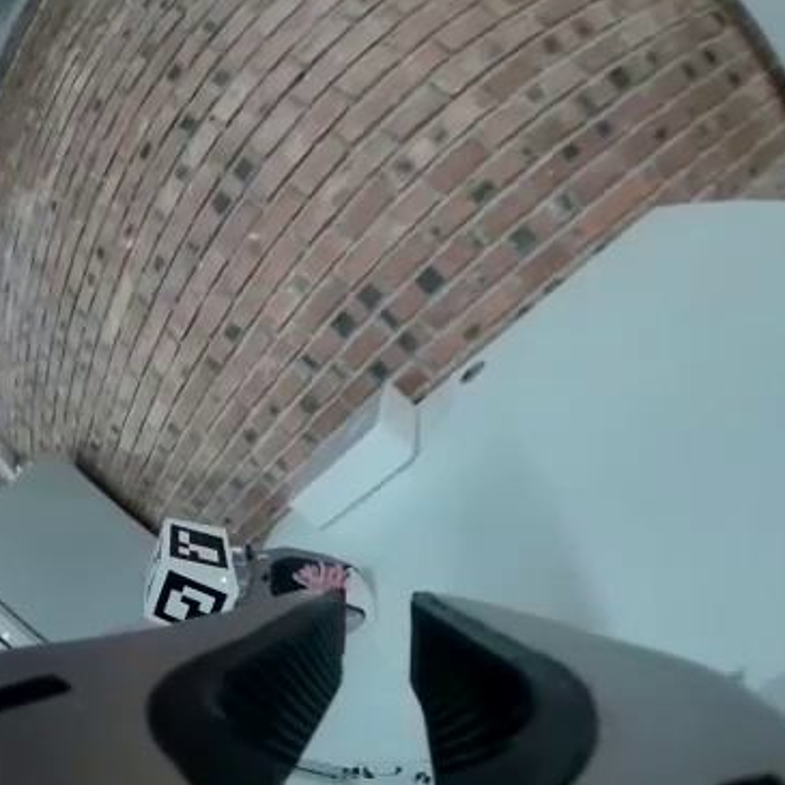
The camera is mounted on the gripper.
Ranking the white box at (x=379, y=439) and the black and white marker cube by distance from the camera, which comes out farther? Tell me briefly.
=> That's the white box.
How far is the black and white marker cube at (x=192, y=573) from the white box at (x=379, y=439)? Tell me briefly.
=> My estimate is 32.9 cm.
